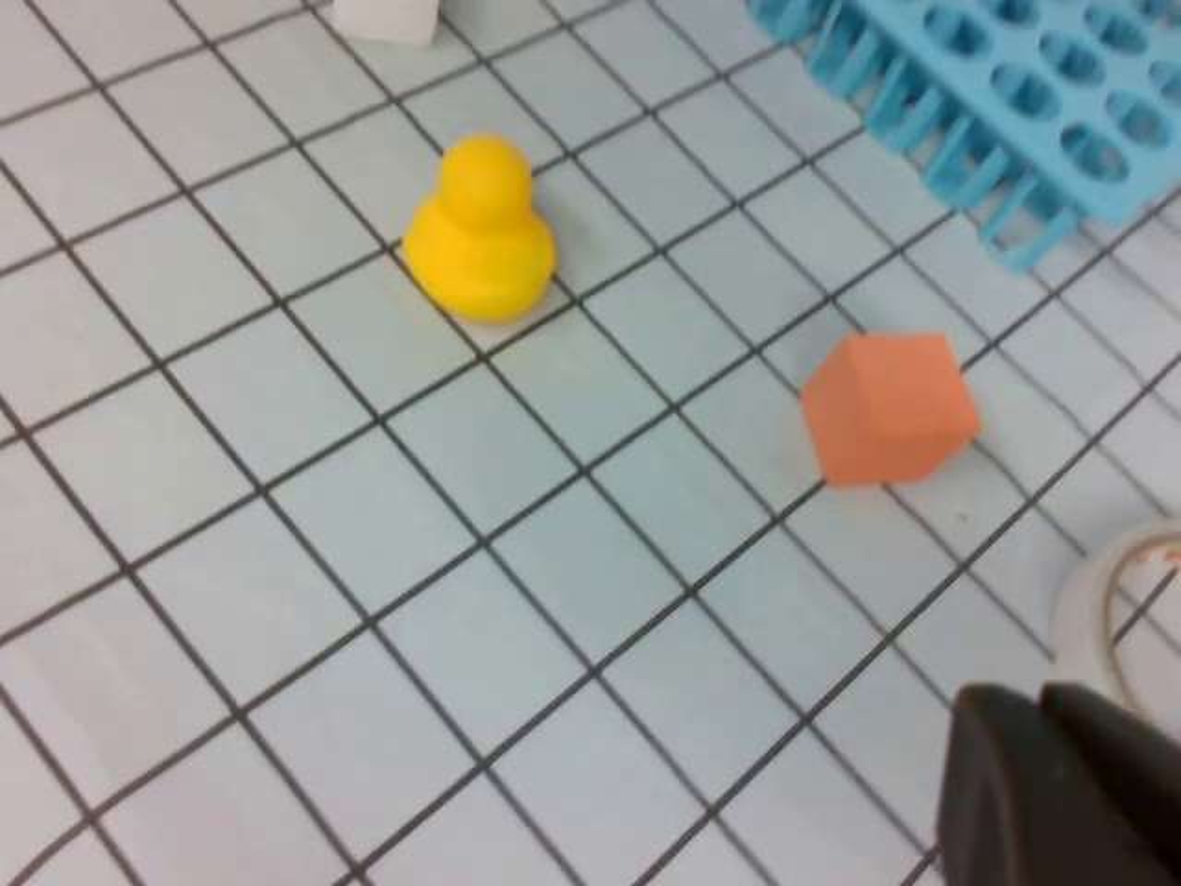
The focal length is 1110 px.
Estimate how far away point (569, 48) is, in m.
0.435
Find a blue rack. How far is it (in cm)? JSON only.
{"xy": [1047, 100], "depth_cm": 41.4}
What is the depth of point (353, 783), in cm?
28.9
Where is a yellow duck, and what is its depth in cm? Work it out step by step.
Location: (482, 253)
Endpoints: (450, 311), (525, 161)
Apparent span = sqrt((525 - 450)**2 + (311 - 161)**2) = 168 px
True span ~ 5.3 cm
Depth = focal length * true span / apparent span = 1110 * 5.3 / 168 = 35.0 cm
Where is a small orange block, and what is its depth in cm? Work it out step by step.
Location: (892, 414)
Endpoints: (810, 432), (962, 381)
Apparent span = sqrt((962 - 810)**2 + (432 - 381)**2) = 160 px
True span ~ 4.9 cm
Depth = focal length * true span / apparent span = 1110 * 4.9 / 160 = 34.0 cm
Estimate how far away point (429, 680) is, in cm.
30.6
